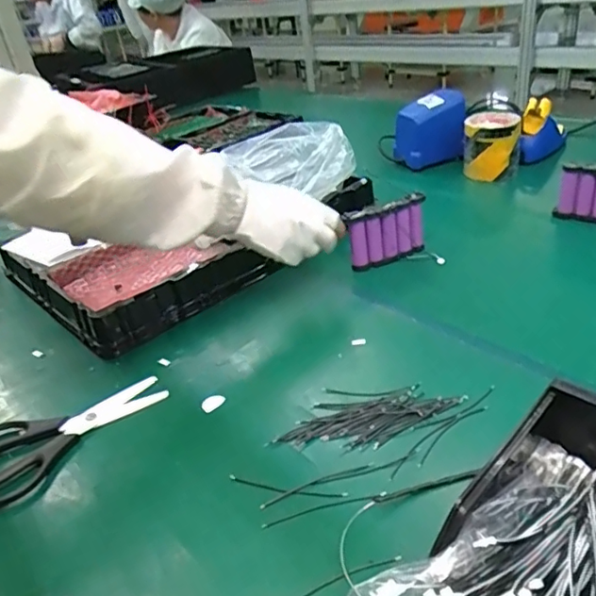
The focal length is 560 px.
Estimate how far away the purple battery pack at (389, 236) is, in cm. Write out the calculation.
Edges: (344, 222), (425, 197)
Real size ≈ 11.3 cm
Size in pixels = √((425 − 344)² + (222 − 197)²) = 85 px
Depth = focal length × real size ÷ size in pixels = 560 × 11.3 ÷ 85 = 74.4 cm
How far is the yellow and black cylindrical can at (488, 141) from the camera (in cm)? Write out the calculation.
Edges: (492, 109), (492, 182)
Real size ≈ 12.6 cm
Size in pixels = 182 − 109 = 73 px
Depth = focal length × real size ÷ size in pixels = 560 × 12.6 ÷ 73 = 96.7 cm
